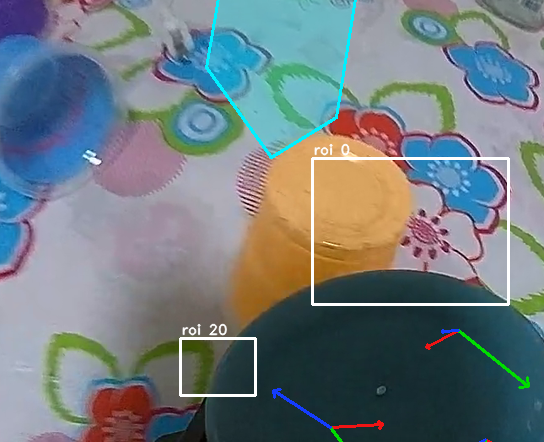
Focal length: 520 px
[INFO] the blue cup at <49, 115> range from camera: 11.2 in
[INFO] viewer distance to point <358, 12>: 16.0 in
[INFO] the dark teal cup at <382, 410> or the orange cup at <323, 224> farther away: the orange cup
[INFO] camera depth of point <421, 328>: 3.8 in
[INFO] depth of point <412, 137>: 12.5 in
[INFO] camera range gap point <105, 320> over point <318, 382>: 5.2 in
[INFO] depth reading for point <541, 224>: 11.2 in
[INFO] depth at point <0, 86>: 8.3 in
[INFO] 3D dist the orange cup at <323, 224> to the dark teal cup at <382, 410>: 3.5 in
